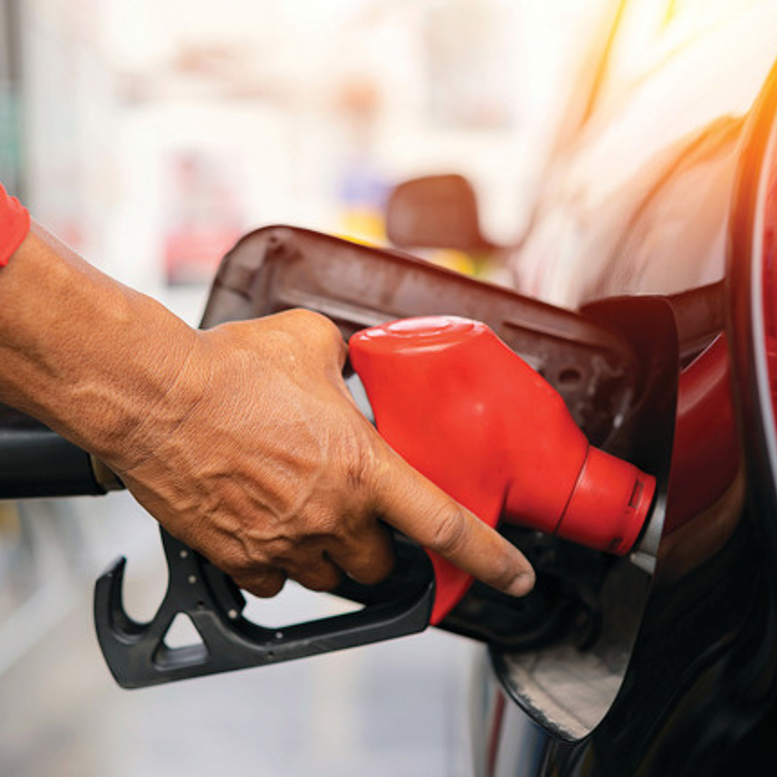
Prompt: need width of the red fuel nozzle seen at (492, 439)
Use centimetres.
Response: ~14.7 cm.

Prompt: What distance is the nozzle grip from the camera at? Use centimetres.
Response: ~71.0 cm.

